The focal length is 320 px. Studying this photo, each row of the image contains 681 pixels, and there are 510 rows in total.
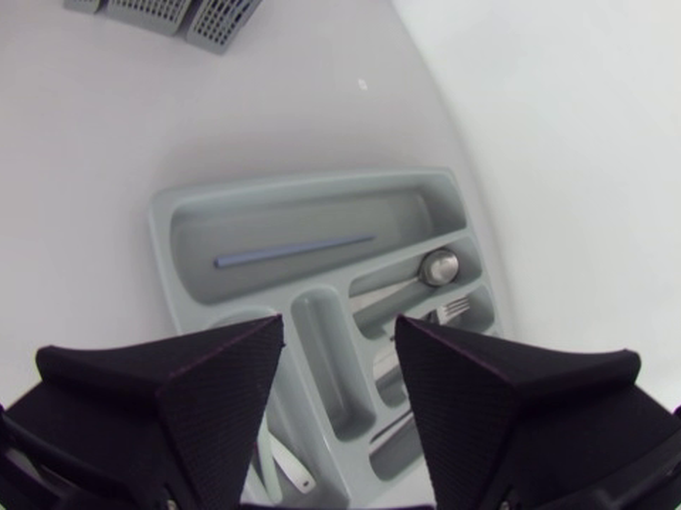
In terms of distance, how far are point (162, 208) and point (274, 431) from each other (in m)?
0.183

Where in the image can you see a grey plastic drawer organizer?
(327,220)

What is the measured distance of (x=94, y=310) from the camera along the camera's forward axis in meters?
0.167

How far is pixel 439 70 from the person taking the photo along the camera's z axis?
613 mm

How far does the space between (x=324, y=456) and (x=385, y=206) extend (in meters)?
0.277

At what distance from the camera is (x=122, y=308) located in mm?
181

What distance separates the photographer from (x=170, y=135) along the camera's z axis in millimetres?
230

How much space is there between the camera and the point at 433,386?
8.7 centimetres

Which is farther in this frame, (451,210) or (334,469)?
(451,210)

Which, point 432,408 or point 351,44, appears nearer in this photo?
point 432,408

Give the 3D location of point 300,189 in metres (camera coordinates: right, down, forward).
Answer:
(-0.033, -0.054, 0.259)

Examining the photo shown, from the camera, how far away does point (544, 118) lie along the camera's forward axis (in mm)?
477

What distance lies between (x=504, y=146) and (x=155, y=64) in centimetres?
59.5

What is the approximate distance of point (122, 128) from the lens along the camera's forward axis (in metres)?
0.203

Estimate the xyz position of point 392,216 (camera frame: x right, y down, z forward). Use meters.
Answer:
(0.062, -0.047, 0.382)

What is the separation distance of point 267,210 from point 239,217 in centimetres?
2.7

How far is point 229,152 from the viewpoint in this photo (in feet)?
0.868

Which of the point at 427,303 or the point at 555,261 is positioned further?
the point at 555,261
